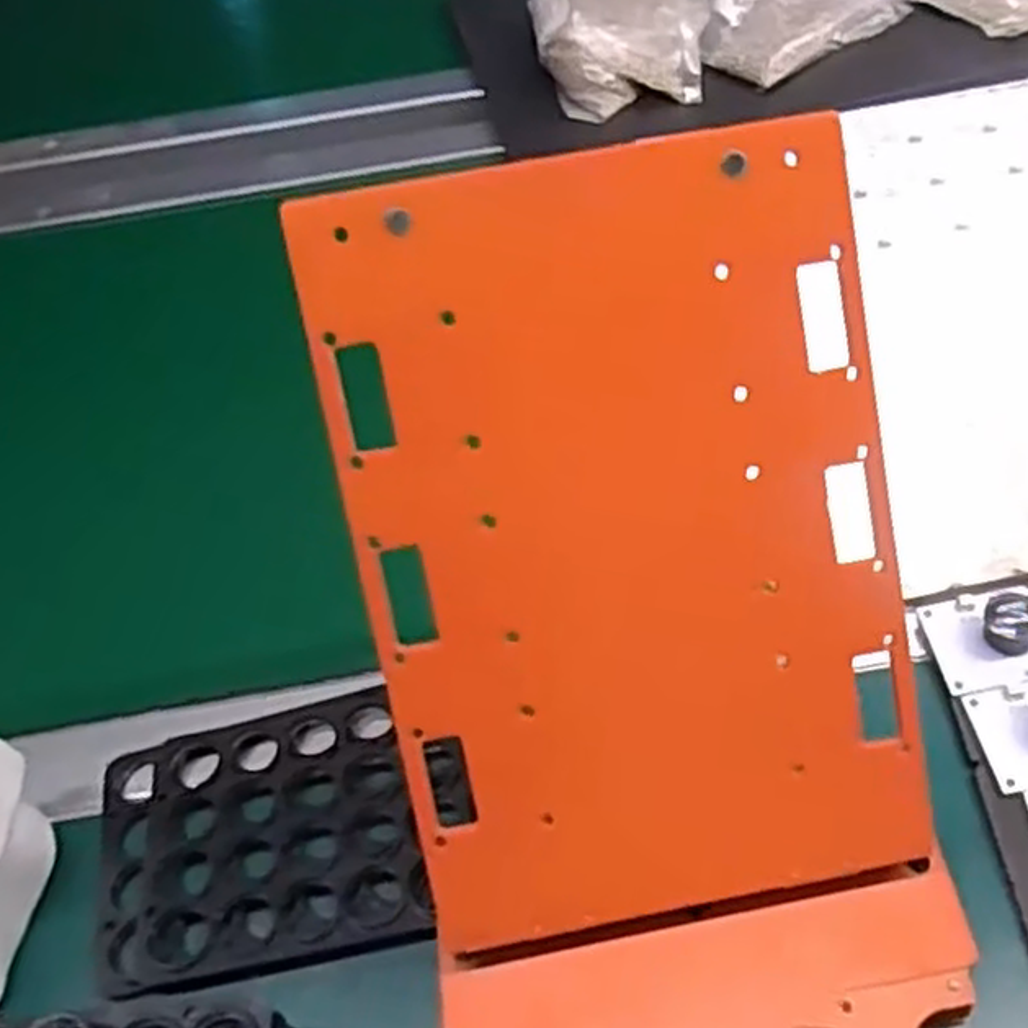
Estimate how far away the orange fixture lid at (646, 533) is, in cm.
33.6
